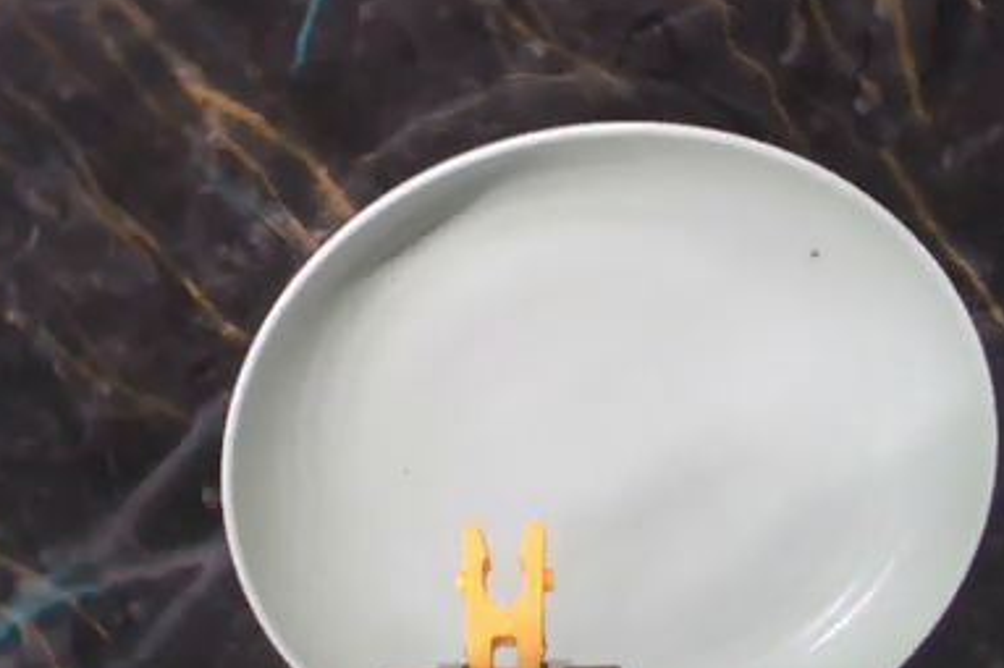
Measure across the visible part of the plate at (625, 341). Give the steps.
Actual span ≈ 19.0 cm
Edge pixels: (237, 387), (994, 454)
Span in pixels = √((994 - 237)² + (454 - 387)²) = 760 px
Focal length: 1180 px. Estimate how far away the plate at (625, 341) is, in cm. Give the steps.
Distance = focal length · actual span / span in pixels = 1180 · 19.0 / 760 = 29.5 cm
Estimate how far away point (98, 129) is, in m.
0.286
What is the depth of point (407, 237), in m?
0.287
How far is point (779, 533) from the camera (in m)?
0.339
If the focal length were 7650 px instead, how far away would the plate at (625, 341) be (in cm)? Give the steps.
Distance = focal length · actual span / span in pixels = 7650 · 19.0 / 760 = 191.2 cm
